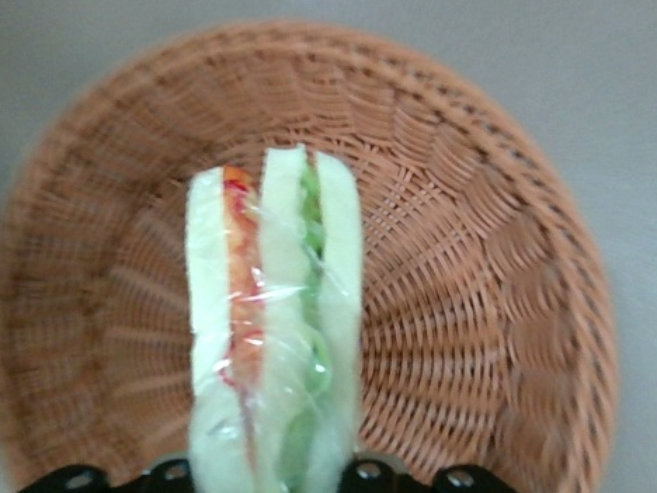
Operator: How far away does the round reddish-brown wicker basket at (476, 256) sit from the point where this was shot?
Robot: 10.0 inches
